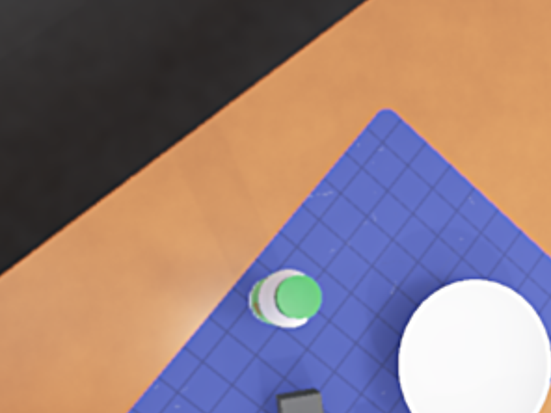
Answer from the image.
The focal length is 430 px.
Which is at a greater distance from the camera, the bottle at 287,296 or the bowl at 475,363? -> The bowl.
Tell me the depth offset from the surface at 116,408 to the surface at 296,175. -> 77 mm.
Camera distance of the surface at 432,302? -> 389 mm.
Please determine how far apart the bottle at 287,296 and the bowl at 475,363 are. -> 250 mm.
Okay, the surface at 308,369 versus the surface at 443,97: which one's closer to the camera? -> The surface at 308,369.
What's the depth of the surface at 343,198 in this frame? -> 426 mm.
